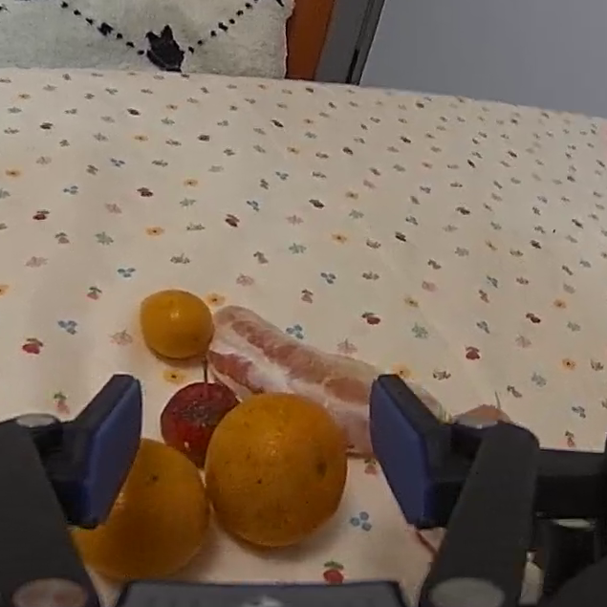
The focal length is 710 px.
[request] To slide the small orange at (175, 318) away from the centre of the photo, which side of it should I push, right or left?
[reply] right
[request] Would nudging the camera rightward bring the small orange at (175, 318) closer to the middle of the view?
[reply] no
